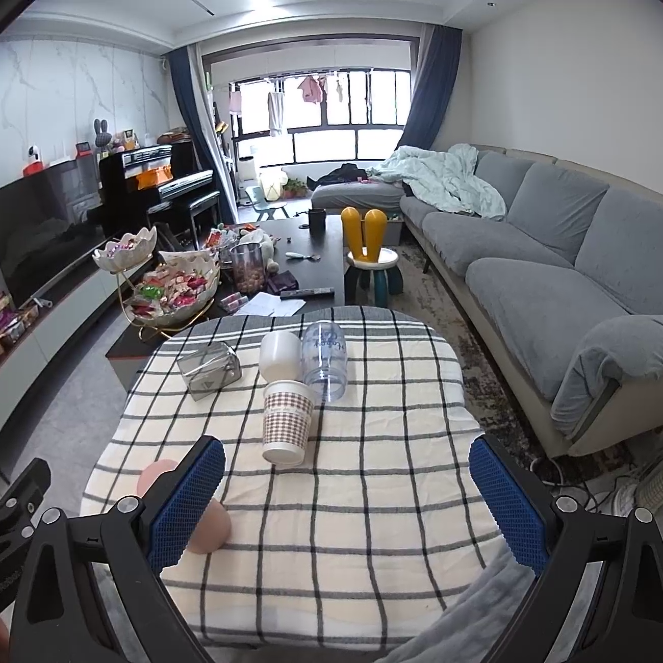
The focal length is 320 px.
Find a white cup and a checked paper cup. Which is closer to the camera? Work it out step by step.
White cup: at (281, 348), depth ≈ 46.7 cm
Checked paper cup: at (289, 404), depth ≈ 37.5 cm
Comparison: 37.5 < 46.7
Closer to the camera: checked paper cup
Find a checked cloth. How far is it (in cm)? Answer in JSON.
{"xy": [352, 549], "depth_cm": 28.5}
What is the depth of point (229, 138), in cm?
343.6
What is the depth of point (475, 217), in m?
1.731
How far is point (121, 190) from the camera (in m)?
1.701
